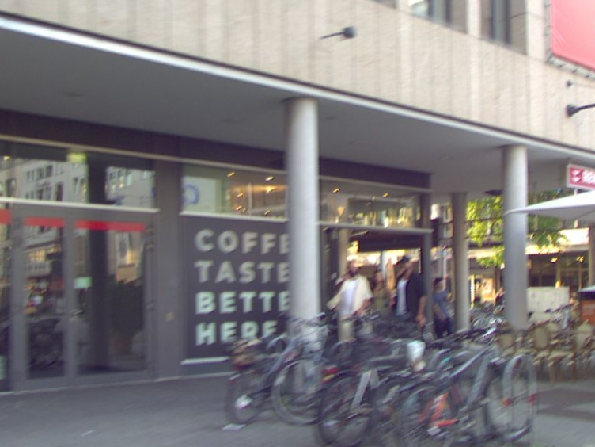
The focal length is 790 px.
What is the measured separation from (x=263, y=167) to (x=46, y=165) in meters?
3.72

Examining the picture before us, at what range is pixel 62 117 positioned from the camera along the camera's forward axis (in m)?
11.4

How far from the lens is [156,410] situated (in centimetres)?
860

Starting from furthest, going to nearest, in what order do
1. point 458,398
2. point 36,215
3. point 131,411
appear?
1. point 36,215
2. point 131,411
3. point 458,398

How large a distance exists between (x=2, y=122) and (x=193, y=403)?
469cm

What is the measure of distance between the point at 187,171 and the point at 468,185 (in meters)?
8.76

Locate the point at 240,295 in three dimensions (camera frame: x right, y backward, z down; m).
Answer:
(-0.97, -13.36, 1.18)

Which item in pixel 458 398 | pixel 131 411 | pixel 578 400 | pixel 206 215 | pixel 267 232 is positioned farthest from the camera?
pixel 267 232

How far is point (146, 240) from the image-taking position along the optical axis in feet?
40.0

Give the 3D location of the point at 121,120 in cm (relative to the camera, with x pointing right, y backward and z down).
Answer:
(-264, -1182, -148)

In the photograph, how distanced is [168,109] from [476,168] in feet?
26.6

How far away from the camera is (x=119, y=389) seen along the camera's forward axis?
419 inches

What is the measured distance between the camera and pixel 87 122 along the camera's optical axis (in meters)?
11.7

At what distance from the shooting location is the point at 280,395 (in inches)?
327

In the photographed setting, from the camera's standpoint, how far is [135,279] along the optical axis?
43.7 feet

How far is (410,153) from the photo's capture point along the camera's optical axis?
1504cm

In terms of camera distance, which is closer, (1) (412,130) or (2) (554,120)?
(1) (412,130)

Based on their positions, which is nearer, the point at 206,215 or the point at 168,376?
the point at 168,376

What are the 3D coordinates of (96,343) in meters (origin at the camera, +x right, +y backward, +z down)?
(-3.74, -14.35, 2.13)

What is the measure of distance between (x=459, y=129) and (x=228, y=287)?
456 centimetres

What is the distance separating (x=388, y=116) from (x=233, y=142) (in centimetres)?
284

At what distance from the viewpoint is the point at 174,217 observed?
1258cm
